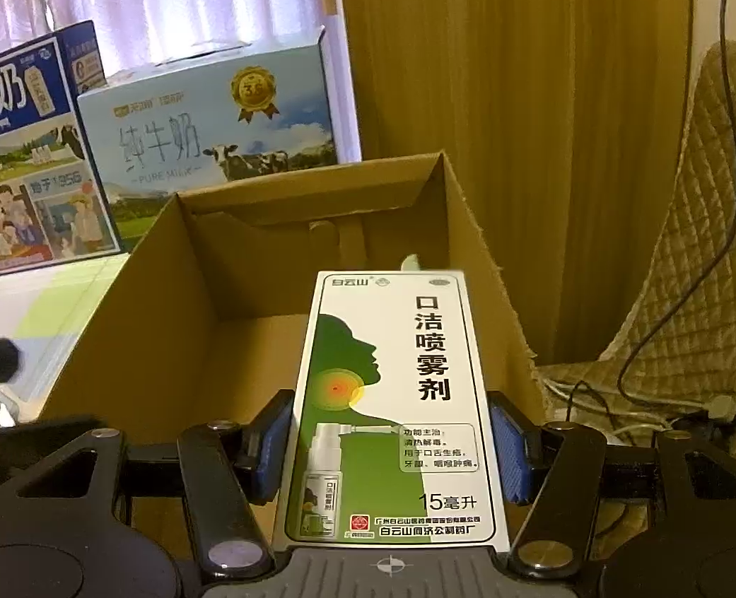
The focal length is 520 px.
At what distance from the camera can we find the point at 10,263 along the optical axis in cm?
57.4

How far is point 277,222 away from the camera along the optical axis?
39.1cm

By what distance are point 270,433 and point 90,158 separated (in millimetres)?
521

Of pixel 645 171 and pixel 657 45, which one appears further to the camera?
pixel 645 171

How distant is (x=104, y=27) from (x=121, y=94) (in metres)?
0.995

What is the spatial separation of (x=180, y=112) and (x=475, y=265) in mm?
361

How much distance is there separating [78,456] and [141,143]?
1.638 feet

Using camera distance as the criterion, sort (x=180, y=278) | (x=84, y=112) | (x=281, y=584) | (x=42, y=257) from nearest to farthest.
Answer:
1. (x=281, y=584)
2. (x=180, y=278)
3. (x=84, y=112)
4. (x=42, y=257)

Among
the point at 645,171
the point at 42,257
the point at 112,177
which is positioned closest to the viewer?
the point at 112,177

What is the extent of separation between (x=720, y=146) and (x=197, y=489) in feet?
2.178

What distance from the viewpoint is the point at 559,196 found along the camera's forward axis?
724 millimetres

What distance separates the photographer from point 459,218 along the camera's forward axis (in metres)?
0.323

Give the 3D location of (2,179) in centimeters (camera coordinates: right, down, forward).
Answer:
(-43.7, -13.4, 50.9)

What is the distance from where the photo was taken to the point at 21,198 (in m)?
0.526

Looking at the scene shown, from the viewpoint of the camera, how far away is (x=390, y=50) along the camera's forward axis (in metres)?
0.589

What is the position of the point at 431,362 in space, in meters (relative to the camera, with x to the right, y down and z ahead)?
(0.017, 0.017, 0.139)

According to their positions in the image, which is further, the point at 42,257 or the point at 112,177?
the point at 42,257

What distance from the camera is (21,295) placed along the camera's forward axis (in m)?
0.536

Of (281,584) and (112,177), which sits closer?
(281,584)

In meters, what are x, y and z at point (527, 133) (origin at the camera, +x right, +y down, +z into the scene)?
(0.214, -0.220, 0.664)

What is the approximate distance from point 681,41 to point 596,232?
0.328 m

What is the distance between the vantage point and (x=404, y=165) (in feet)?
1.202

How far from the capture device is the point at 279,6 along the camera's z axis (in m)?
1.182
